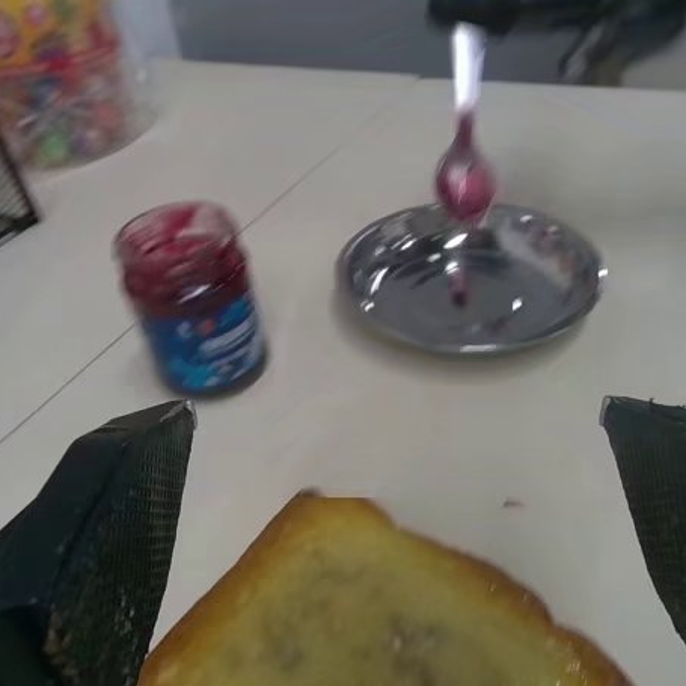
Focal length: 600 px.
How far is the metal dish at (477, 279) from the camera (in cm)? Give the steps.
Physical span ≈ 13.7 cm
Edge pixels: (338, 279), (602, 279)
Span in the image = 602 − 338 = 264 px
Distance from the camera = focal length × physical span ÷ span in the image = 600 × 13.7 ÷ 264 = 31.1 cm
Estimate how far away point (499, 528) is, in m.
0.23
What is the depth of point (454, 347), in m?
0.29
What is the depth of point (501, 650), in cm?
17.6
